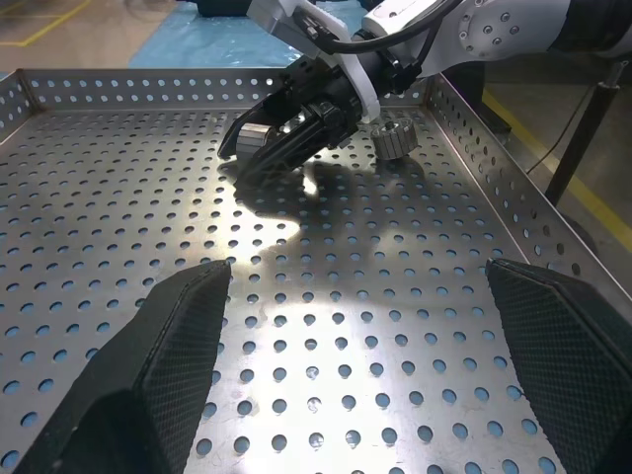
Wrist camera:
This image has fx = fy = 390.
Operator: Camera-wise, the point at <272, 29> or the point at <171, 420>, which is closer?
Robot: point at <171, 420>
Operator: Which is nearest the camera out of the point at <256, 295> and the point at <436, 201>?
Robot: point at <256, 295>
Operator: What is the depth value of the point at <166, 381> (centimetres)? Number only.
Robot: 6.6
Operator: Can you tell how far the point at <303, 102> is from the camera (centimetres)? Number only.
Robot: 27.3
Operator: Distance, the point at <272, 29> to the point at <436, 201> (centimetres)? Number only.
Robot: 15.8
